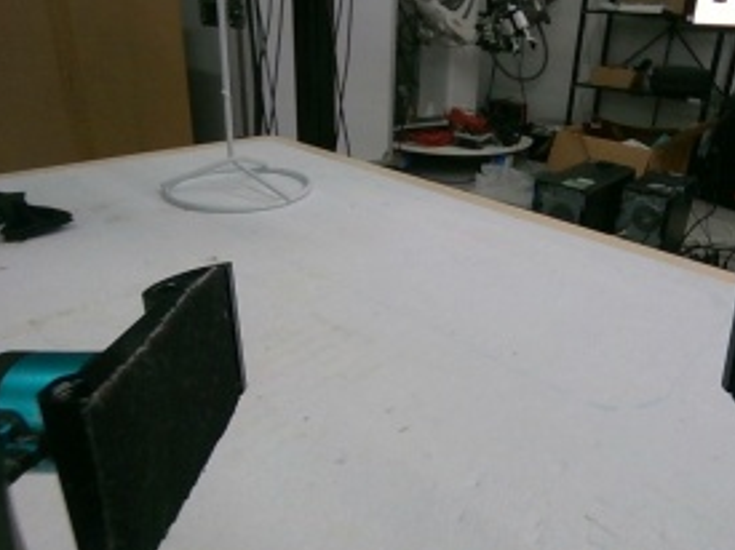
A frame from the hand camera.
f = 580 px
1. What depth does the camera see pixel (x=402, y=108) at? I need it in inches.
About 120.0 inches.
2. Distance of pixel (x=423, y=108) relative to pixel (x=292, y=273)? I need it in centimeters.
About 293.5 centimeters.
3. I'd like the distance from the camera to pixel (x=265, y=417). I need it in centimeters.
About 27.0 centimeters.
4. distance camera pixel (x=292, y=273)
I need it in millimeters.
About 409 millimeters.
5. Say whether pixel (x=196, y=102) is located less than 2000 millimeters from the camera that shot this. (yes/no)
No.
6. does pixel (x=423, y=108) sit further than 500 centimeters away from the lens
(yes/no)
No.
